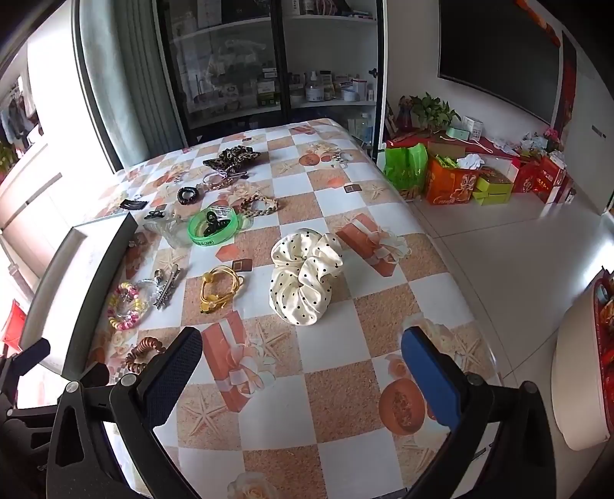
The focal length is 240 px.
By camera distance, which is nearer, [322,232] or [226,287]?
[226,287]

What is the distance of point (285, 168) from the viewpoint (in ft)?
1.39

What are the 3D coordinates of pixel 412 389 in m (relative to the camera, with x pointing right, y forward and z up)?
(0.098, 0.170, -0.112)

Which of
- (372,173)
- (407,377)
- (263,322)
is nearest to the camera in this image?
(407,377)

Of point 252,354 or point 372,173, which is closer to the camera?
point 252,354

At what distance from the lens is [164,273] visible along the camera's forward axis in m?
0.28

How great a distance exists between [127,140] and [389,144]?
1.17 metres

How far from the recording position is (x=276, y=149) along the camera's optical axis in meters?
0.49

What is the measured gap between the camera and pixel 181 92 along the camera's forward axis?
0.73 metres

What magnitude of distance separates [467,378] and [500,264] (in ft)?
4.24

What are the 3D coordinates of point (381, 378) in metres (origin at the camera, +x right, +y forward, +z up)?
(0.071, 0.181, -0.103)

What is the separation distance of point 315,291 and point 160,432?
0.694 ft

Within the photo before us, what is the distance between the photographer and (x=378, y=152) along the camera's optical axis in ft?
3.59

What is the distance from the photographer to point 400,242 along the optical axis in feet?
0.90

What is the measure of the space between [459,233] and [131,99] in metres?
1.54

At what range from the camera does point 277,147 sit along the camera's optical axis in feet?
1.61

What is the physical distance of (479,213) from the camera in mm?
1139
